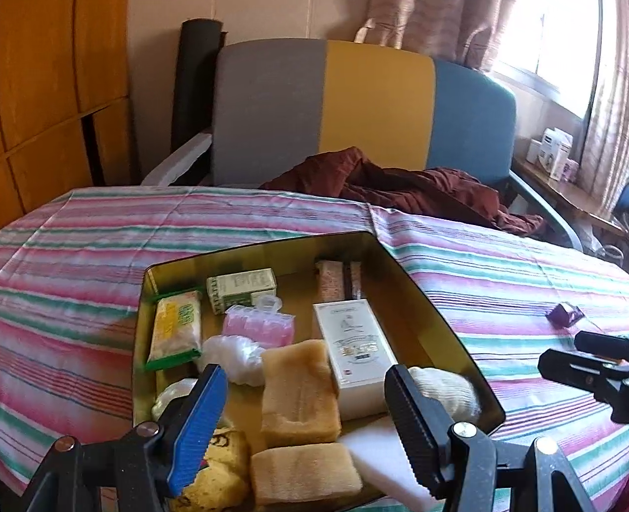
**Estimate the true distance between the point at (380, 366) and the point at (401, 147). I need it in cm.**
92.2 cm

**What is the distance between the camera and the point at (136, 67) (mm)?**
1016 mm

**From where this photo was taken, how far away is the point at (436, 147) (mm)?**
968 mm

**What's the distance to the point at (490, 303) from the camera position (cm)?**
37.4 cm

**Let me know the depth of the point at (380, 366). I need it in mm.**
217 mm

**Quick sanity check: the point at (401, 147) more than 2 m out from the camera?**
no

